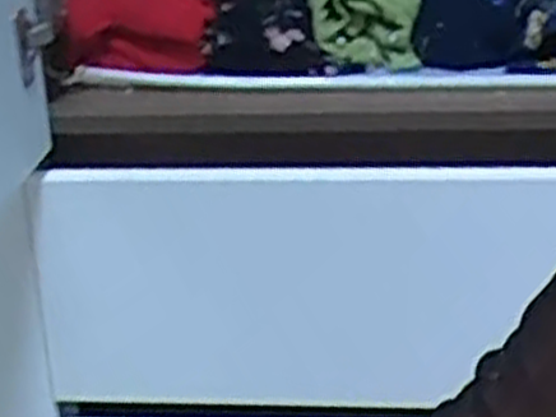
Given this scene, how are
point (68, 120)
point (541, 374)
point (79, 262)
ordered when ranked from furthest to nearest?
point (79, 262), point (68, 120), point (541, 374)

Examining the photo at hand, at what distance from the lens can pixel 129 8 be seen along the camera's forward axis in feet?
2.86

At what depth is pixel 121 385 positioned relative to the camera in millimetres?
1069

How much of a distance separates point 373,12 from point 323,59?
57 mm

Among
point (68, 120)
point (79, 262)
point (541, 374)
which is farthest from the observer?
point (79, 262)

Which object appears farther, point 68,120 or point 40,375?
point 40,375

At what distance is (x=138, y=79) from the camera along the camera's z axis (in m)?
0.86

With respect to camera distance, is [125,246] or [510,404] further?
[125,246]

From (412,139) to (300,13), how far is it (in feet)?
0.48

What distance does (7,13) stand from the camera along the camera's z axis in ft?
2.49

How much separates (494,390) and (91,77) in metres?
0.59

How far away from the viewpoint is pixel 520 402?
332mm

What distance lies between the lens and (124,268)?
39.33 inches

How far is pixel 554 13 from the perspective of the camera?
868 millimetres

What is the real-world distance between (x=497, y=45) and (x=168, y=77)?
28.6cm

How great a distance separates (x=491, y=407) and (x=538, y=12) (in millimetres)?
587

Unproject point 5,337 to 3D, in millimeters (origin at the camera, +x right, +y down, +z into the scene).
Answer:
(-259, 123, 957)

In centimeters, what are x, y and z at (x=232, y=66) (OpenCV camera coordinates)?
(-3.9, -12.1, 86.6)

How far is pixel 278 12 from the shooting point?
877 millimetres

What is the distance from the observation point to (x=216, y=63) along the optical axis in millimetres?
879

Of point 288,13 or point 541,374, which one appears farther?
point 288,13

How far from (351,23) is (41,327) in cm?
41.4

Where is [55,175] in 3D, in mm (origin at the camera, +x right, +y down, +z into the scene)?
(-185, -28, 837)
